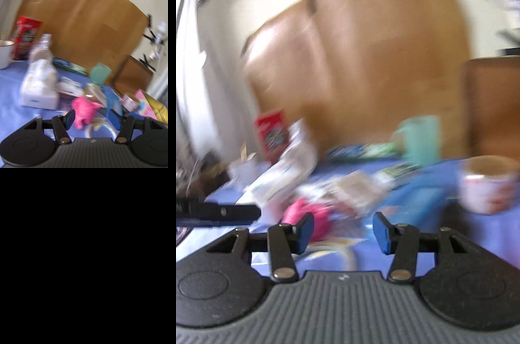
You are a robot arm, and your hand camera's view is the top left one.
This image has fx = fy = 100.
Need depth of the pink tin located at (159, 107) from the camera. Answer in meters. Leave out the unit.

0.54

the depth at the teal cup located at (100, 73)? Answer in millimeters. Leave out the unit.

490

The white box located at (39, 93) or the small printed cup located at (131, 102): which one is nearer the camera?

white box

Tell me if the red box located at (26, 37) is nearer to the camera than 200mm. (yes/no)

No.

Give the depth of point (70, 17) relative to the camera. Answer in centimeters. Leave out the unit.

41

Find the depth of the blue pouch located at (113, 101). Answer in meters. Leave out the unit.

0.35

